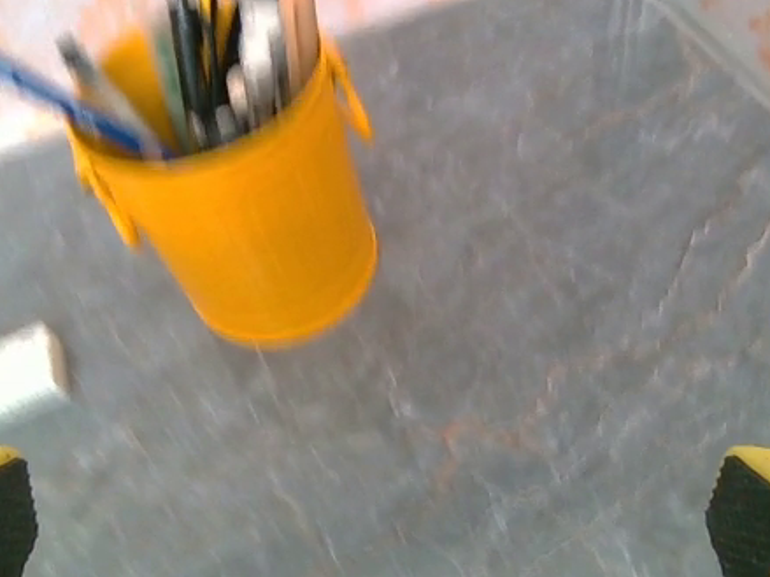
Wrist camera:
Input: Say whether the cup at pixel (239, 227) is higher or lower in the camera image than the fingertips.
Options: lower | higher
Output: higher
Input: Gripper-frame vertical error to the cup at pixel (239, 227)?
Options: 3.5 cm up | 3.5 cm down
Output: 3.5 cm down
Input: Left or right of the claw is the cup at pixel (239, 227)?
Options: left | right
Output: left
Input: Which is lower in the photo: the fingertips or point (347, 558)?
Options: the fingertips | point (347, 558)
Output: point (347, 558)
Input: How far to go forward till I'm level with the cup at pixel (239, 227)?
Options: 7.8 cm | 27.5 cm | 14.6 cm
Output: 14.6 cm
